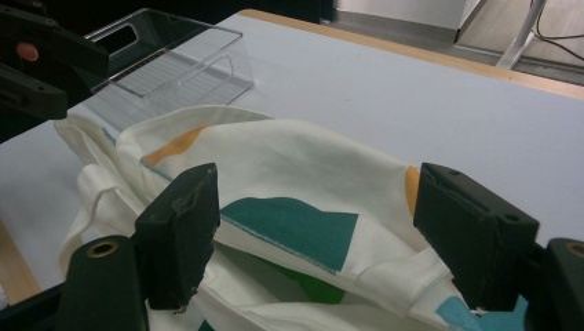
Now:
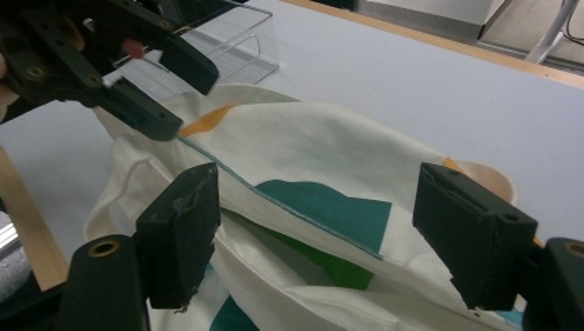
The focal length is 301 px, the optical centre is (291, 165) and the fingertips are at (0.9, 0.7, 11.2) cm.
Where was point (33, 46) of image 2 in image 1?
out of view
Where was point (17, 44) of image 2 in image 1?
out of view
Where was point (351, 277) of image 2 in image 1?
[325, 290]
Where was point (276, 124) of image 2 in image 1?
[246, 143]
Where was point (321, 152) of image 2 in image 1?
[292, 168]
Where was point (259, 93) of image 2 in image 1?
[230, 112]
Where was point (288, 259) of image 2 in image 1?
[260, 277]
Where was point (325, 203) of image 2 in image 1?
[295, 218]
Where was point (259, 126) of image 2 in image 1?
[231, 145]
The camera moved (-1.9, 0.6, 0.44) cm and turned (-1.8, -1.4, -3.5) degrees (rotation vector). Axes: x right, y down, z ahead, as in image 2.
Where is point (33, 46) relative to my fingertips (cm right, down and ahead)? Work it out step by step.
Same point in image 1: out of view, so can't triangulate
Depth ≈ 16.9 cm
Right of the camera = (x − centre x) × depth / focal length = (33 − 291) × 16.9 / 301 = -14.5 cm
Down from the camera = (y − centre y) × depth / focal length = (46 − 165) × 16.9 / 301 = -6.7 cm
Offset = (right, down, depth) − fingertips = (-14.5, -6.7, 16.9) − (0.9, 0.7, 11.2) = (-15.4, -7.4, 5.7) cm
Between the fingers? no
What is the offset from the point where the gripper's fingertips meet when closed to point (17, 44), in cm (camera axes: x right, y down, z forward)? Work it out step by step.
Same point in image 1: out of view, so can't triangulate
Depth ≈ 16.4 cm
Right of the camera ≈ -15.1 cm
Down from the camera ≈ -6.6 cm
Offset = (right, down, depth) − fingertips = (-15.1, -6.6, 16.4) − (0.9, 0.7, 11.2) = (-16.0, -7.3, 5.2) cm
Between the fingers? no
